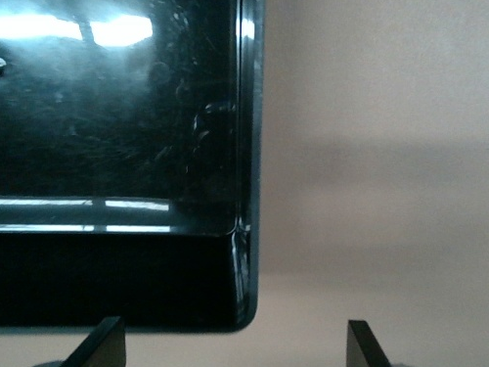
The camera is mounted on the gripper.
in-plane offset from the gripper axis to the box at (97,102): 9.5 cm left; 10.7 cm up
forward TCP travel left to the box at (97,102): 9.0 cm
